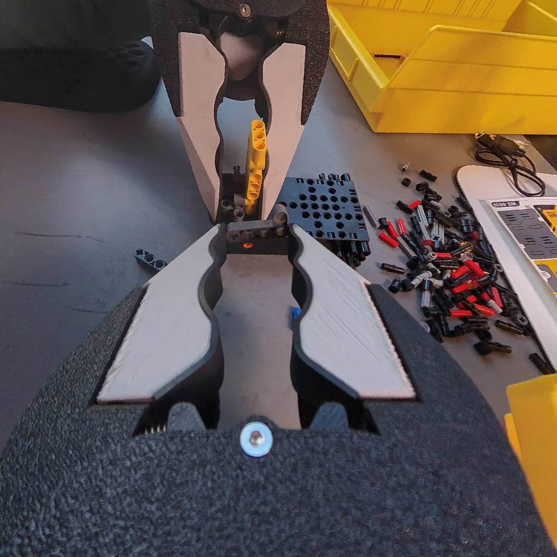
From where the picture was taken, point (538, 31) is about 0.38 m away.
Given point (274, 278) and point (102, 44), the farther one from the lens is point (102, 44).
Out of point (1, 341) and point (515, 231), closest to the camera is point (1, 341).
